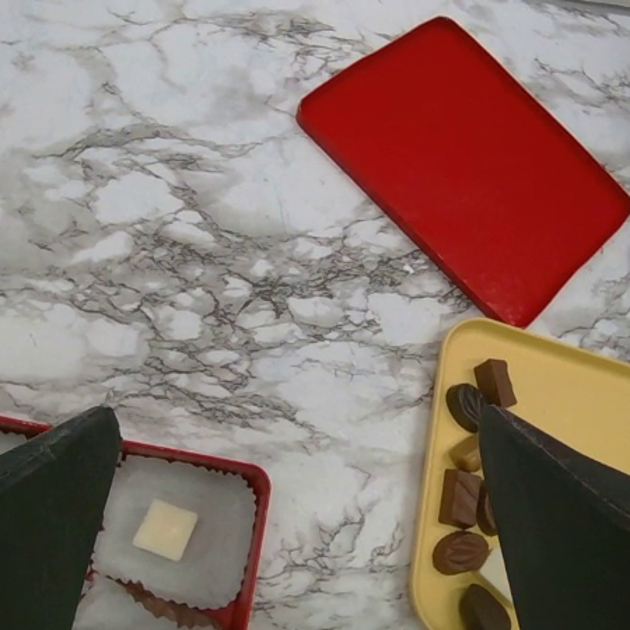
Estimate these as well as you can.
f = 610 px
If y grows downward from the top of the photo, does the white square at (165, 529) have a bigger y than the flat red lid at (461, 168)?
yes
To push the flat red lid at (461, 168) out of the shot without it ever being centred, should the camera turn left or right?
left
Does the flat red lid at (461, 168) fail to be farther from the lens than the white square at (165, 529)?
no
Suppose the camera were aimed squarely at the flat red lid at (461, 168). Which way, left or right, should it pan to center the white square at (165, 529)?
left
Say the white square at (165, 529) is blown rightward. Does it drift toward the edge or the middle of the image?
the middle
